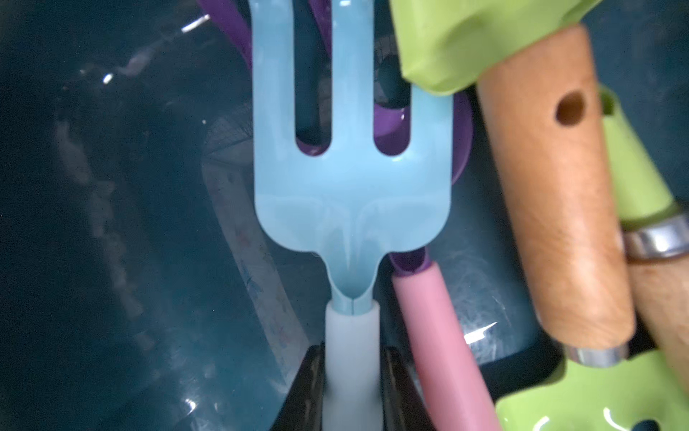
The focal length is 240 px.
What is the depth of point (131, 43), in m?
0.091
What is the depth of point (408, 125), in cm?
8.2
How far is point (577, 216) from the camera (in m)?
0.061
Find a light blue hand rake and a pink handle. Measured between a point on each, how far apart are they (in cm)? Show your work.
Light blue hand rake: pixel (352, 204), depth ~ 7.9 cm
Pink handle: pixel (460, 406), depth ~ 7.8 cm
Gap in the image plane ~ 7.0 cm
Depth gap = 7.9 - 7.8 = 0.1 cm
Straight-line distance = sqrt(gap in the image plane**2 + depth gap**2) = sqrt(7.0**2 + 0.1**2) = 7.0 cm
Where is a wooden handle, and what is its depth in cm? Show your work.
Position in the image: (539, 99)
Edges: (529, 46), (587, 348)
Size in pixels = sqrt((587 - 529)**2 + (348 - 46)**2) = 308 px
Real size ~ 7.6 cm
Distance = focal length * real size / size in pixels = 240 * 7.6 / 308 = 5.9 cm
